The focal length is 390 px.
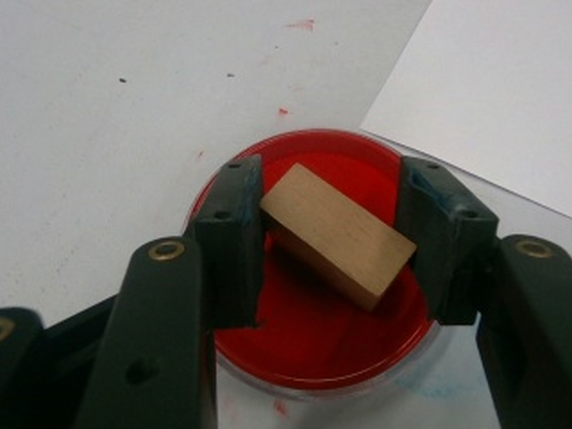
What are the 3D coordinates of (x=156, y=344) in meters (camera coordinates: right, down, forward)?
(-0.018, 0.018, 0.054)

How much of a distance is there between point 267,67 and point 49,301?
112mm

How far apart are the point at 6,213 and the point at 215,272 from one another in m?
0.108

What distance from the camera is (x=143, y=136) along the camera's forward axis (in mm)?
147

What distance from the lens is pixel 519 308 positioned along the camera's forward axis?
0.060 m

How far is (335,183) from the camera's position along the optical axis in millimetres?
118

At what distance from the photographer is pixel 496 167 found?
4.95 inches

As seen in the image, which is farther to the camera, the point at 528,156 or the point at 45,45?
the point at 45,45

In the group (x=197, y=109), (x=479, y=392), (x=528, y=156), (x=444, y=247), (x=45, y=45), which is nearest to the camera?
(x=444, y=247)

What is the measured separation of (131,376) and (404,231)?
6.9 cm

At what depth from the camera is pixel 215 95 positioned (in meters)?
0.150

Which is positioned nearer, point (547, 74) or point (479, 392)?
point (479, 392)

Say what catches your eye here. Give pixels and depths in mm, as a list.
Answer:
- red dish [317,340]: 100 mm
- wooden block [336,235]: 86 mm

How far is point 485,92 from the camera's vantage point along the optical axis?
137 mm

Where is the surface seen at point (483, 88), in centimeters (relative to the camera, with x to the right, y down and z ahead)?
(7.2, -4.6, 13.7)

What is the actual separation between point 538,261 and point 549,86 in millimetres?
103

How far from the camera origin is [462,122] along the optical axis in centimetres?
13.3

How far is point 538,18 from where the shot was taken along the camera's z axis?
0.478ft
